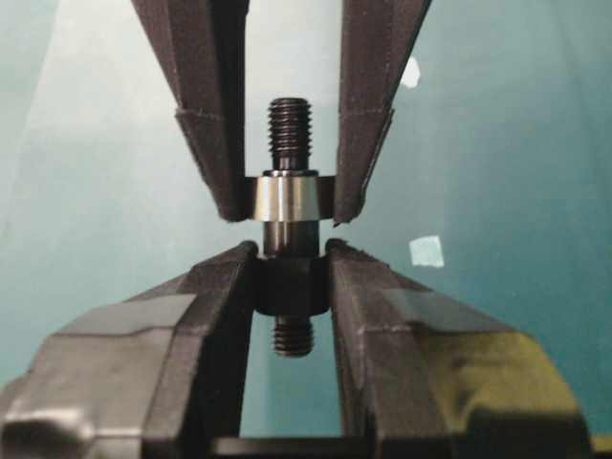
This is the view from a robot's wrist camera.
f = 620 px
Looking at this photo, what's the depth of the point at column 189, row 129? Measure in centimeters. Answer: 12.5 cm
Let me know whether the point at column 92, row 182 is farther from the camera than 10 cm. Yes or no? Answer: yes
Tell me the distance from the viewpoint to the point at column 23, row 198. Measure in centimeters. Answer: 27.1 cm
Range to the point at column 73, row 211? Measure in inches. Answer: 10.3 in
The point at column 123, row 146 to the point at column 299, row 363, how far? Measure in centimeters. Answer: 12.6 cm
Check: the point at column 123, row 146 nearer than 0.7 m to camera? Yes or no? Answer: yes
